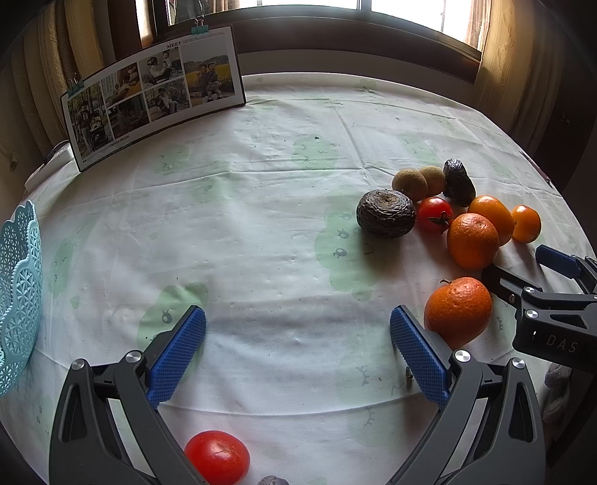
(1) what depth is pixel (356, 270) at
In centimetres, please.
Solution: 13
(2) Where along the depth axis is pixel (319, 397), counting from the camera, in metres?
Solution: 0.09
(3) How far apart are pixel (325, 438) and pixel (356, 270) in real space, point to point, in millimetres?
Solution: 94
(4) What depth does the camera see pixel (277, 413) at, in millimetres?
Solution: 85
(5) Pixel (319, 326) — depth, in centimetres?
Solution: 11
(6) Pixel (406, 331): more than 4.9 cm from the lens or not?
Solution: yes
